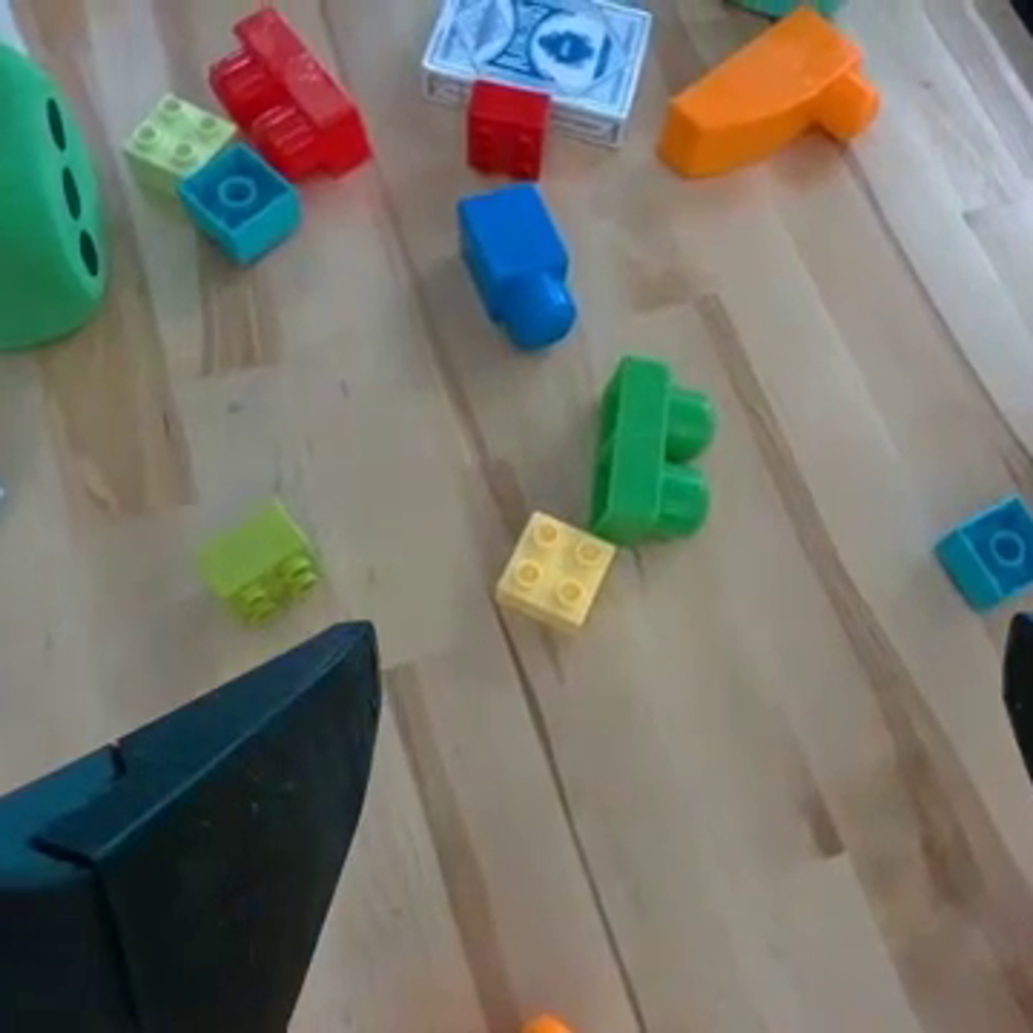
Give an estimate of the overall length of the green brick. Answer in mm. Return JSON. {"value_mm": 66}
